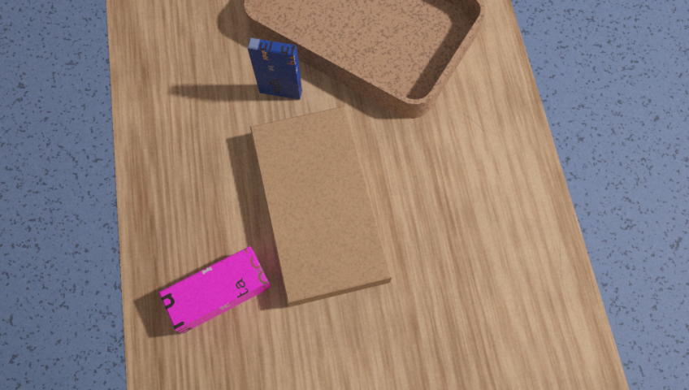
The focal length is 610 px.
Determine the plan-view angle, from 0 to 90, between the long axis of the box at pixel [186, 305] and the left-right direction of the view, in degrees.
roughly 28 degrees
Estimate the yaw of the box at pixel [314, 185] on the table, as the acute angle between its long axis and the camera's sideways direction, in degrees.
roughly 76 degrees
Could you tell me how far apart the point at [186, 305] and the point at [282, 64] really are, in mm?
roughly 162 mm
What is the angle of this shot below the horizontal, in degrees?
roughly 71 degrees
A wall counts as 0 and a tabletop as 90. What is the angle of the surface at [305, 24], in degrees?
roughly 90 degrees
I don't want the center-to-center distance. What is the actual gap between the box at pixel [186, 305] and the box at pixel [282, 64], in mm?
roughly 115 mm
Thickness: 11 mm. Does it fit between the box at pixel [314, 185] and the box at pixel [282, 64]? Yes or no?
yes
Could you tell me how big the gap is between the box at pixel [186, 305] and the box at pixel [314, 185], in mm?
roughly 9 mm
